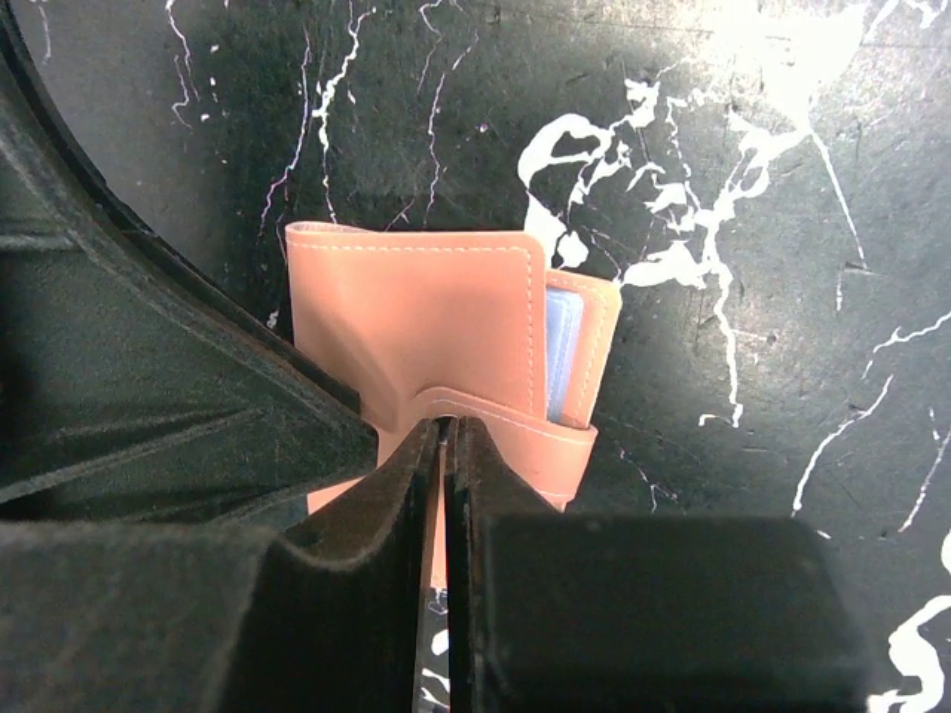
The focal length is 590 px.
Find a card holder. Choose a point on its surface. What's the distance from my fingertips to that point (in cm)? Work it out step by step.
Where the fingertips would meet: at (444, 428), depth ≈ 14.9 cm
Card holder: at (427, 320), depth ≈ 14.0 cm
Forward = object depth - fingertip depth = 14.0 - 14.9 = -0.9 cm
Right of the fingertips ≈ -0.4 cm
Down from the fingertips ≈ -2.7 cm
Distance = √(forward² + right² + down²) = √((-0.9)² + (-0.4)² + (-2.7)²) = 2.9 cm
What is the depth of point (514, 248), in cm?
12.9
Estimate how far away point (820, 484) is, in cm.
15.7
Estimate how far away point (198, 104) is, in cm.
14.9
